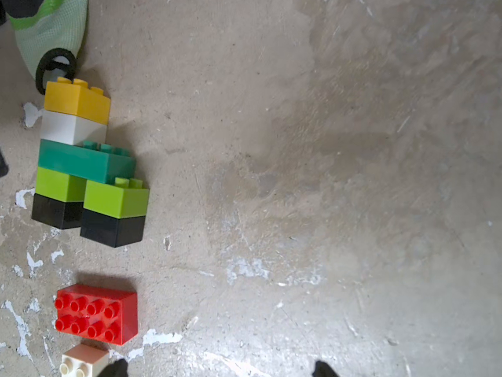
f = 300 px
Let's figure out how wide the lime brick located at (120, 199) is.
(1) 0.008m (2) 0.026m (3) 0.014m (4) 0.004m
2
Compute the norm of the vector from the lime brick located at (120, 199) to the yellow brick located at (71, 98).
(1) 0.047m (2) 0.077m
2
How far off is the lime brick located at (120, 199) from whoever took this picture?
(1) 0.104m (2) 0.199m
2
